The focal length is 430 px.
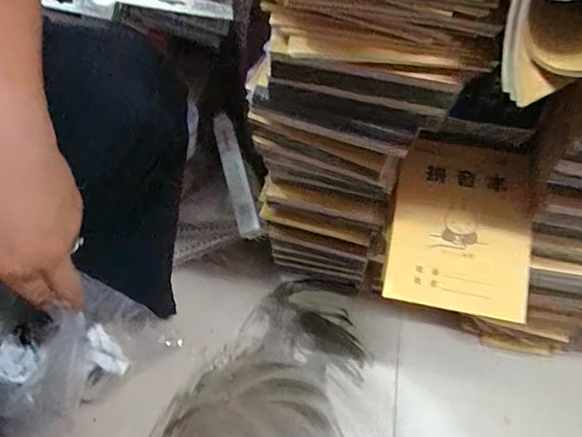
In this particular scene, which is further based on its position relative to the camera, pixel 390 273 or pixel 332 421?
pixel 332 421

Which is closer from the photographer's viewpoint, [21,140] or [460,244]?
[21,140]

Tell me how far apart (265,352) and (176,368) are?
12.0 centimetres

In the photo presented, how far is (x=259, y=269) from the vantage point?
0.654 m

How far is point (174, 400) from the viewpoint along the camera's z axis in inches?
21.98

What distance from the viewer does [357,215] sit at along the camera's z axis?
0.470 m

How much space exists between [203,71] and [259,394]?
419 mm

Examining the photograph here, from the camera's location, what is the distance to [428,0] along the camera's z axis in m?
0.258

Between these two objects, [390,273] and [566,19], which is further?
[390,273]

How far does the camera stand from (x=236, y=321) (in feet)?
2.022

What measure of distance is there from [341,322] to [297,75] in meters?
0.415

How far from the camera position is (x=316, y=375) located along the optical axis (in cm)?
58.9

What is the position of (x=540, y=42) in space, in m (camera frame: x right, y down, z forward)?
(0.158, -0.112, 0.274)

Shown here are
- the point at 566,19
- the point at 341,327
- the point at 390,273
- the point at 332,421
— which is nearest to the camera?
the point at 566,19

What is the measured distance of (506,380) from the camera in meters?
0.595

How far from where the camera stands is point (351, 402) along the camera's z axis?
0.573 metres

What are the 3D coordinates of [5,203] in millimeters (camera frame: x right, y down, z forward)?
(-173, -9, 262)

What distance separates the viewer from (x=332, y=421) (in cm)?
56.0

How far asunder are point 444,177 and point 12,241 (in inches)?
14.88

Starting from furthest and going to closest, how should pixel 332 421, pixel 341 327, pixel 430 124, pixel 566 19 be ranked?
1. pixel 341 327
2. pixel 332 421
3. pixel 430 124
4. pixel 566 19

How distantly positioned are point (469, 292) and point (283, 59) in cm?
27.3

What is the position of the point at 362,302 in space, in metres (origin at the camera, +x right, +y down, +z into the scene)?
(0.108, 0.127, 0.650)

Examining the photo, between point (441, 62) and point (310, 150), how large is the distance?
0.469 ft
